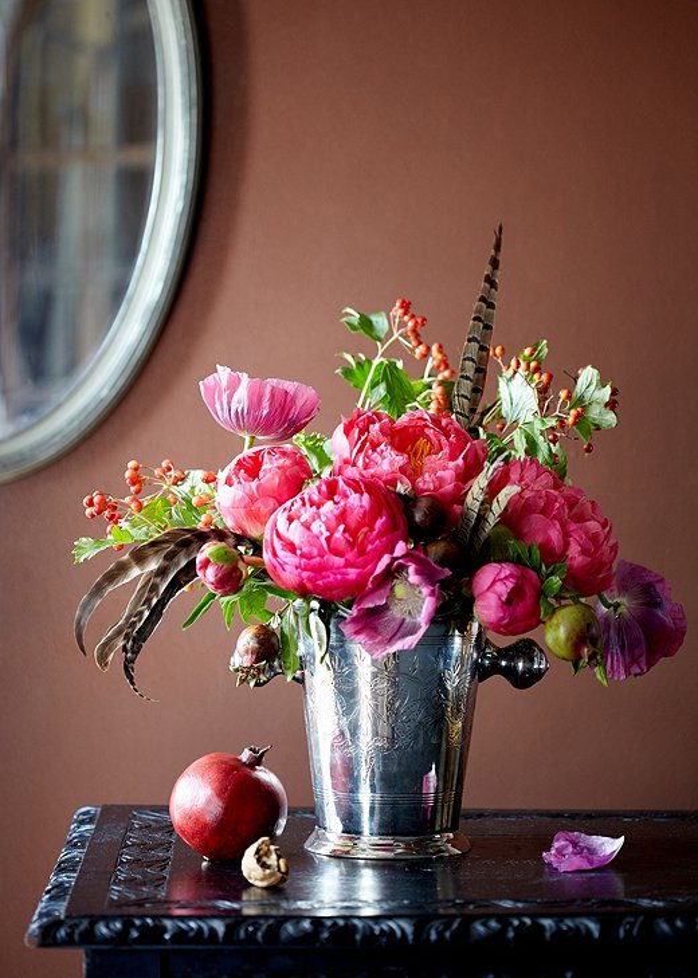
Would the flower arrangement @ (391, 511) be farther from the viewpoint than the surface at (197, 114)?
no

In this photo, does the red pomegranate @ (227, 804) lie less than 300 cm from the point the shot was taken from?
yes

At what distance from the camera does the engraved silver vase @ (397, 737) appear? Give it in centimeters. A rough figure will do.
around 142 cm

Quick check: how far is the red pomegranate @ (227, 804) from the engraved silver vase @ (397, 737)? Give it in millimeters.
around 139 mm

